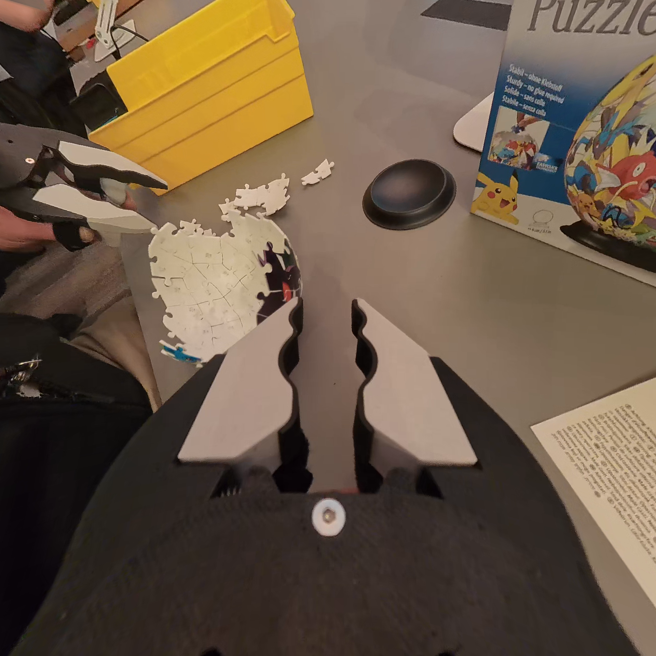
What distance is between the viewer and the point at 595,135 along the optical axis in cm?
15.0

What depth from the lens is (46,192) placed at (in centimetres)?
25.1

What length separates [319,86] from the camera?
1.393 feet

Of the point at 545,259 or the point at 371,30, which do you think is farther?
the point at 371,30

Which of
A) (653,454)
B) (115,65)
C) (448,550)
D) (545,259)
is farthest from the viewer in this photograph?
(115,65)

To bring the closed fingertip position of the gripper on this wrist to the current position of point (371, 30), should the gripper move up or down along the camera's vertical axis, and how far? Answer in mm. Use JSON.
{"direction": "up", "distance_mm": 470}

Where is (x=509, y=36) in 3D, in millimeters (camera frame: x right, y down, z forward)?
(96, -154, 145)

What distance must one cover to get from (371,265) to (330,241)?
5.9 cm

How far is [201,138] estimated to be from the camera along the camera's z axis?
1.229 feet

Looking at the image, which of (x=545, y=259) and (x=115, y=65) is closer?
(x=545, y=259)

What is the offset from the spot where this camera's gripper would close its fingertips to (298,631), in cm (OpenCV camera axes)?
(-0.5, 5.6, -11.5)

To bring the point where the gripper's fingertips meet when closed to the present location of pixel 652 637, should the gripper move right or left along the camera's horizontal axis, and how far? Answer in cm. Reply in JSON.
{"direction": "right", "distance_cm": 15.2}

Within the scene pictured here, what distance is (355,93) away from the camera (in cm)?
38.8

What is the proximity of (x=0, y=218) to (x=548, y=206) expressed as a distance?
1.565 ft

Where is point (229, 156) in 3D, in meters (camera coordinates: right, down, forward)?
(-0.145, -0.253, 0.407)

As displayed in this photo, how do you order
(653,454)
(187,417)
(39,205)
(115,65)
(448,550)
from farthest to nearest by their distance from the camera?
(115,65)
(39,205)
(653,454)
(187,417)
(448,550)

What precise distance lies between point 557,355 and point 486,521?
18.6 centimetres

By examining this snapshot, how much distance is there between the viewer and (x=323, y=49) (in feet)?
1.547

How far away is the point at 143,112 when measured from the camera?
0.329 meters

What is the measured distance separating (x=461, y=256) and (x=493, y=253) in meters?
0.024

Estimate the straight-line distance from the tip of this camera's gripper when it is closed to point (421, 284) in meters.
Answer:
0.120

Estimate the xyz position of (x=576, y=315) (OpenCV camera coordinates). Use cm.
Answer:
(17.5, -0.9, 19.4)

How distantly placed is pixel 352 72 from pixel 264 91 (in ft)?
0.515

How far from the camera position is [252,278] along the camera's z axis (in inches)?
10.77

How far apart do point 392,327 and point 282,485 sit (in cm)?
16.2

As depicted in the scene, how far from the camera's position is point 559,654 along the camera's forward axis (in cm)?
3.6

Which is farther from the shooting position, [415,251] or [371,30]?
[371,30]
